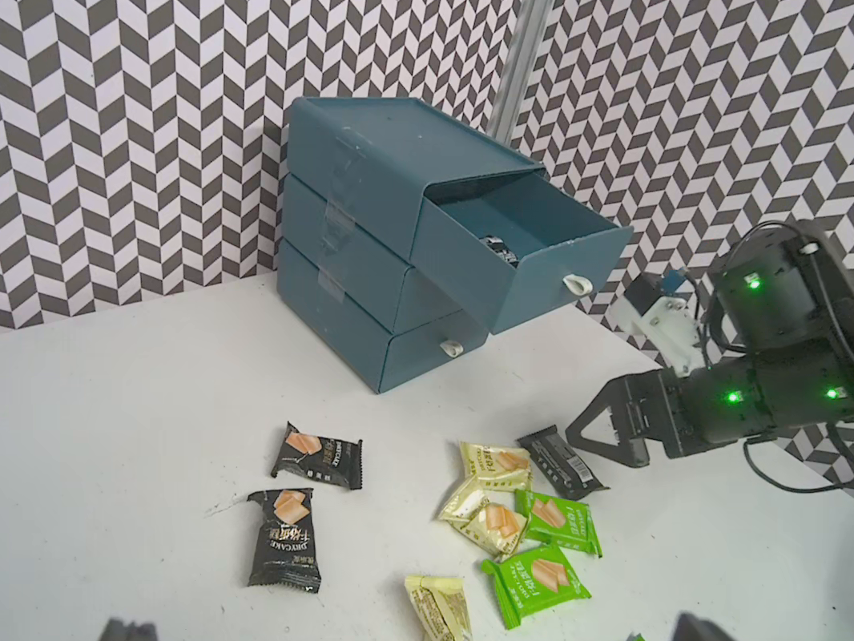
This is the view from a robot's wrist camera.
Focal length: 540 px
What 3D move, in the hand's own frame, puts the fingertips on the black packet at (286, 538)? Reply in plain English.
It's 0.072 m left, 0.239 m down and 0.238 m forward.
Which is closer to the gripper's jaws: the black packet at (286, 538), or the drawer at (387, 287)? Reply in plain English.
Closest is the black packet.
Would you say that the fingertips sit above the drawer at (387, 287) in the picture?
No.
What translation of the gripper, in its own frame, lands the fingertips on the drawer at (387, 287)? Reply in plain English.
Using the gripper's own axes, the move from the fingertips to the drawer at (387, 287) is 0.009 m right, 0.120 m down and 0.416 m forward.
